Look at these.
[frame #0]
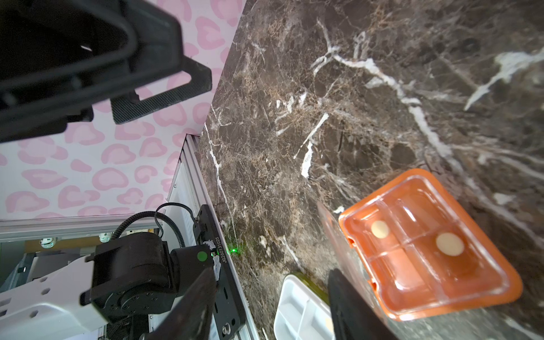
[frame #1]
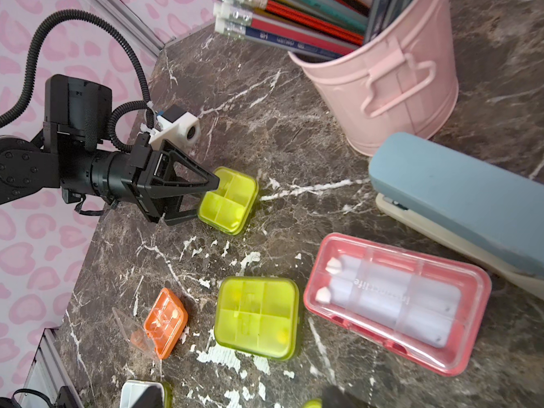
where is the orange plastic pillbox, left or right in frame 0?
Right
